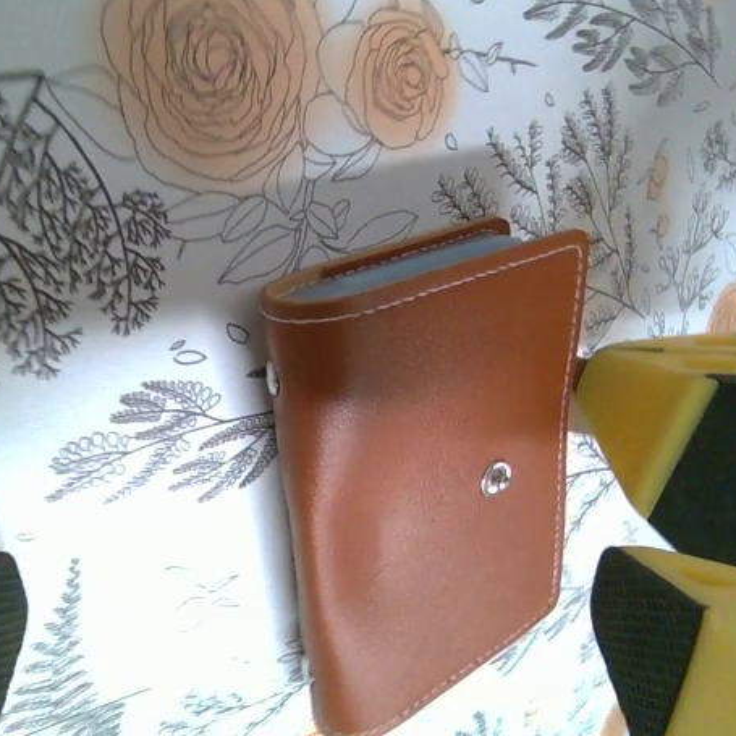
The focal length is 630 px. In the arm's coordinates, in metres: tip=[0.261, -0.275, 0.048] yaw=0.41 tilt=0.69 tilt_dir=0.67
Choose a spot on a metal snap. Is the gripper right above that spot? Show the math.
Metal snap: at (495, 481)
Where the gripper would land: (193, 491)
Offset right in the picture ≈ 0.061 m
Offset up in the picture ≈ -0.009 m
Picture right, in the arm's axes = (cos(yaw), sin(yaw)) = (cos(0.41), sin(0.41)) = (0.917, 0.399)
Picture up, in the arm's axes = (-sin(yaw), cos(yaw)) = (-0.399, 0.917)
Move = offset right × picture right + offset up × picture up = 0.061 × (0.917, 0.399) + (-0.009) × (-0.399, 0.917) = (0.060, 0.016) m
Target = tip + move = (0.261, -0.275) + (0.060, 0.016) = (0.321, -0.259) m
Length of the move = √(0.060² + 0.016²) = 0.062 m
Lined up (within 0.02 m)? 0.062 ≥ 0.02, so no
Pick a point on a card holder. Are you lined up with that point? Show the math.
Card holder: at (424, 351)
Where the gripper would land: (193, 491)
Offset right in the picture ≈ 0.038 m
Offset up in the picture ≈ 0.026 m
Picture right, in the arm's axes = (cos(yaw), sin(yaw)) = (cos(0.41), sin(0.41)) = (0.917, 0.399)
Picture up, in the arm's axes = (-sin(yaw), cos(yaw)) = (-0.399, 0.917)
Move = offset right × picture right + offset up × picture up = 0.038 × (0.917, 0.399) + 0.026 × (-0.399, 0.917) = (0.024, 0.039) m
Target = tip + move = (0.261, -0.275) + (0.024, 0.039) = (0.285, -0.236) m
Length of the move = √(0.024² + 0.039²) = 0.046 m
Lined up (within 0.02 m)? 0.046 ≥ 0.02, so no
